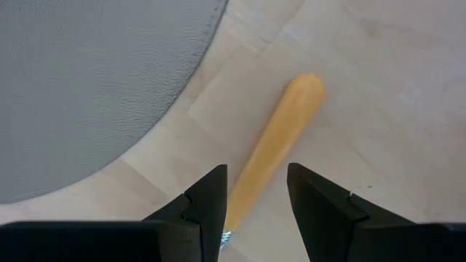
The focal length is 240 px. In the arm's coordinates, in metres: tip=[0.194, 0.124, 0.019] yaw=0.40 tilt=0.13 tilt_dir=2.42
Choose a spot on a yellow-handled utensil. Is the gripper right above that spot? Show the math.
Yellow-handled utensil: pixel (275, 145)
Going straight down, the gripper lands at: (255, 158)
Gap right in the picture ≈ 0.011 m
Gap up in the picture ≈ 0.007 m
Picture right, in the arm's axes = (cos(yaw), sin(yaw)) = (cos(0.40), sin(0.40)) = (0.921, 0.389)
Picture up, in the arm's axes = (-sin(yaw), cos(yaw)) = (-0.389, 0.921)
Move = gap right · picture right + gap up · picture up = 0.011 · (0.921, 0.389) + 0.007 · (-0.389, 0.921) = (0.007, 0.011) m
Goal = tip + move = (0.194, 0.124) + (0.007, 0.011) = (0.201, 0.135) m
Distance to move = √(0.007² + 0.011²) = 0.013 m
Lined up (within 0.02 m)? 0.013 < 0.02, so yes
